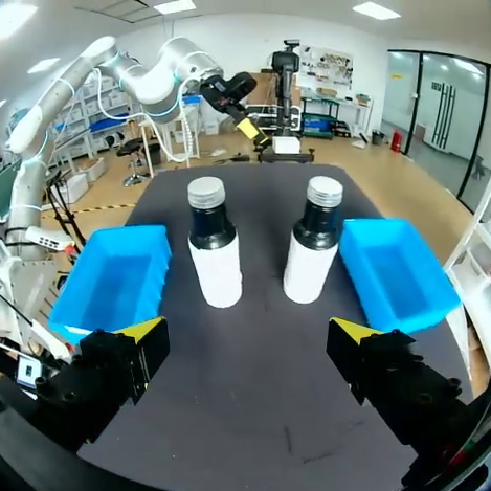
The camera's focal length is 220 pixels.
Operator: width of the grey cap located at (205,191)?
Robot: 3.9 centimetres
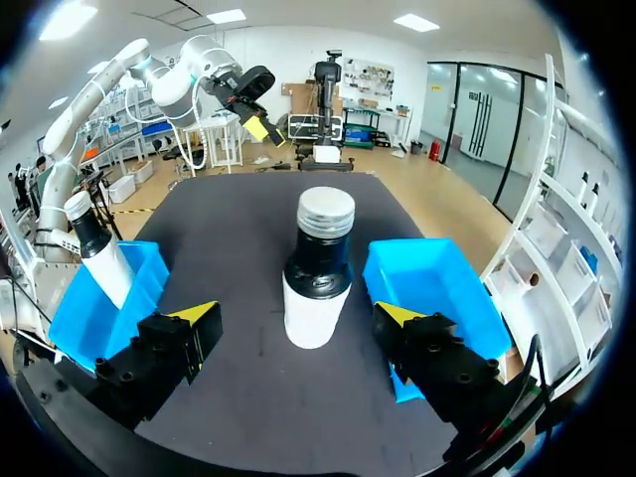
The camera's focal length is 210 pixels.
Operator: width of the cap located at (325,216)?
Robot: 3.8 centimetres
